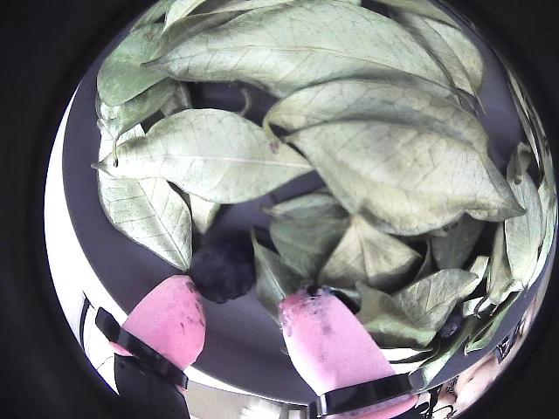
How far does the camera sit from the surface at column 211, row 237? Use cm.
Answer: 10.6 cm
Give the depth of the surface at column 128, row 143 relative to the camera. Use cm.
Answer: 9.7 cm
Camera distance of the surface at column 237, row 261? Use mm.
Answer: 104 mm
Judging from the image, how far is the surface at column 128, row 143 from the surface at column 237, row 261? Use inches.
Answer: 2.1 in
